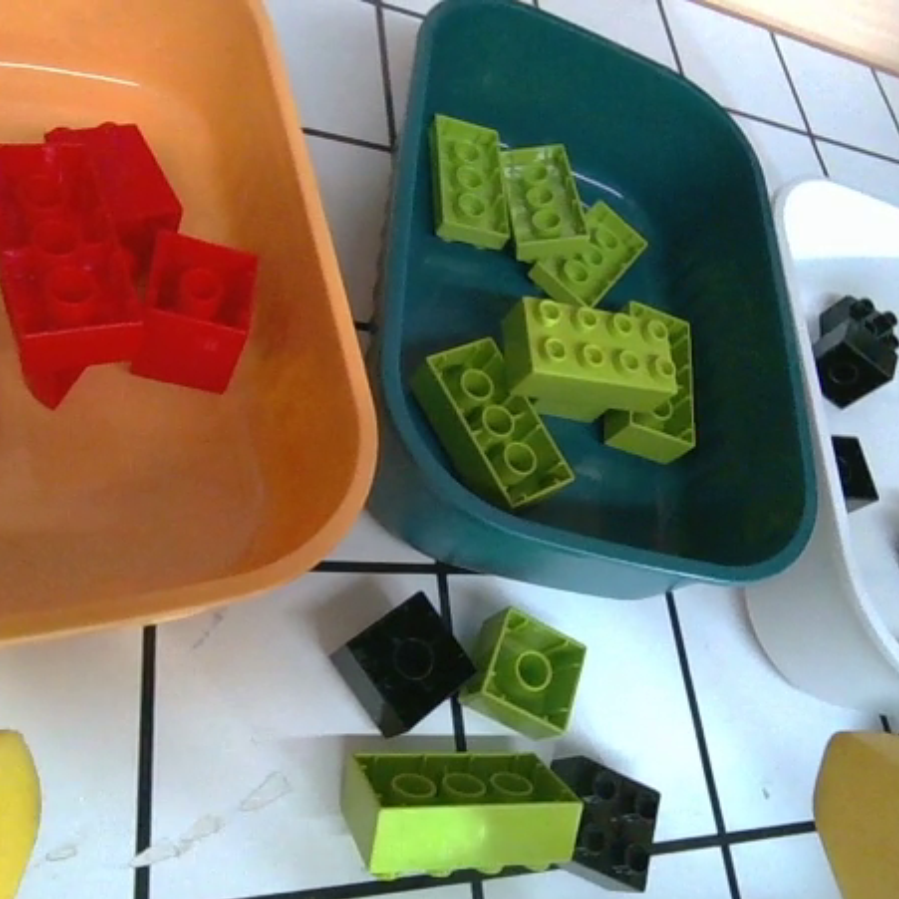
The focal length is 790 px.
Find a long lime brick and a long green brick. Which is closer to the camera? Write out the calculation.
Long lime brick: at (583, 359), depth: about 28.3 cm
Long green brick: at (441, 816), depth: about 21.5 cm
Comparison: 21.5 < 28.3
Closer to the camera: long green brick
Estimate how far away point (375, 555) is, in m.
0.28
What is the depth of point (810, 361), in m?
0.30
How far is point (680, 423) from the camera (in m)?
0.33
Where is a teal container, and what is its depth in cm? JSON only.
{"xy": [636, 529], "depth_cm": 32.0}
